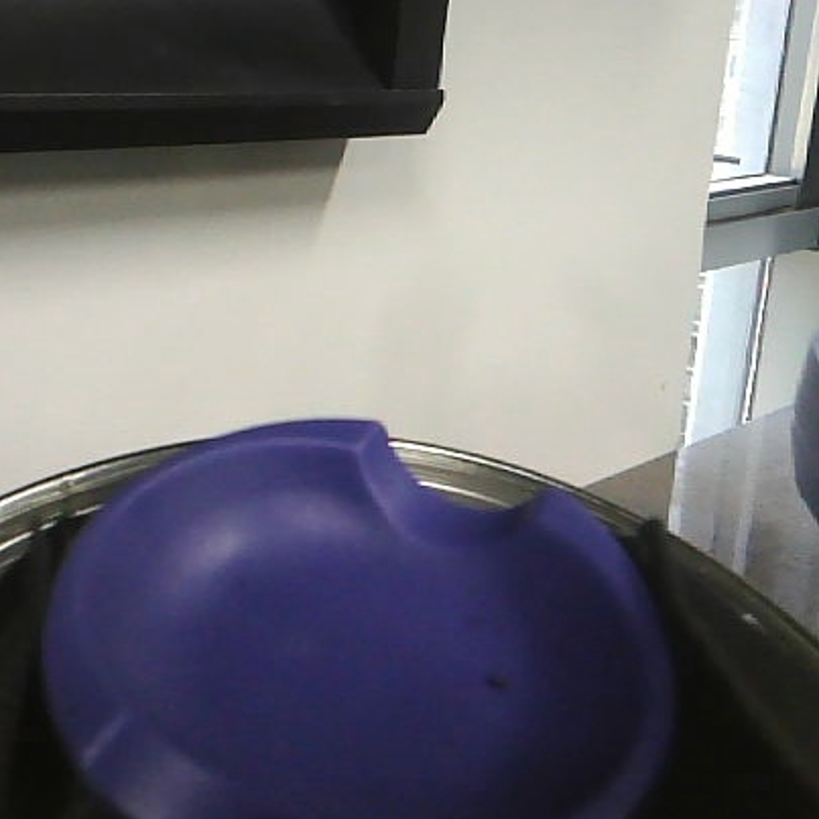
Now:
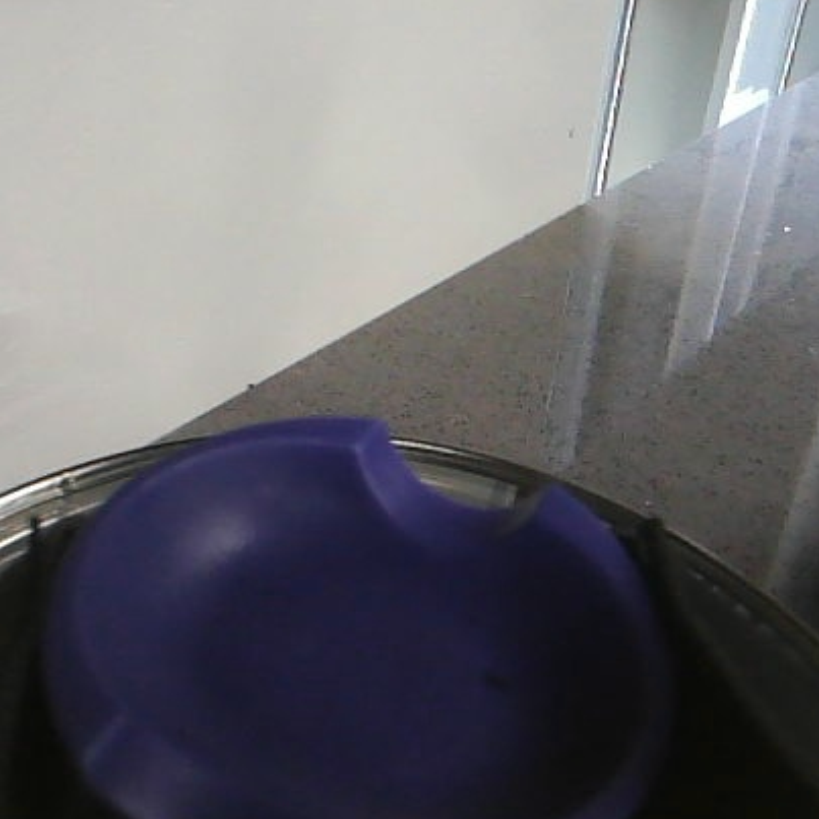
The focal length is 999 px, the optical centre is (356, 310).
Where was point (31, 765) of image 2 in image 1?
on the gripper
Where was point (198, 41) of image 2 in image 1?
[346, 309]
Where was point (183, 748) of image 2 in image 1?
on the gripper
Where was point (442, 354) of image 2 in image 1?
hidden
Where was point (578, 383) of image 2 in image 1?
hidden
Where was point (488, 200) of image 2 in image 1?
[585, 439]
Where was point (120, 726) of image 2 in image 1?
on the gripper
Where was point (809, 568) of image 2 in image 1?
out of view
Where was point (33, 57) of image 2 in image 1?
[234, 318]
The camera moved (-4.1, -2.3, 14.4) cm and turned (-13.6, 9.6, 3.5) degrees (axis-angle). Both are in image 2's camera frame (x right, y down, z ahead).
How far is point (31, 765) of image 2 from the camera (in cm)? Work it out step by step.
Match in image 1: it moves with the camera, so can't triangulate
Depth by eye ≈ 9.6 cm
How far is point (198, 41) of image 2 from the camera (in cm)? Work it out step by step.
Match in image 1: (346, 309)
Lens distortion: small
Without the rotation = (346, 309) rotated by (13.6, -9.6, -3.5) degrees = (166, 71)
Parallax in x = 166 - 198 = -32 px
Pixels from centre = 166 - 356 = -190 px
Depth = (focal length × move right - pixels from centre × move ahead) / parallax = (999 × (-4.1) - (-190) × 14.4) / (-32) = (-4095.9 - (-2736)) / (-32) = -1359.9 / (-32) = 42.5 cm
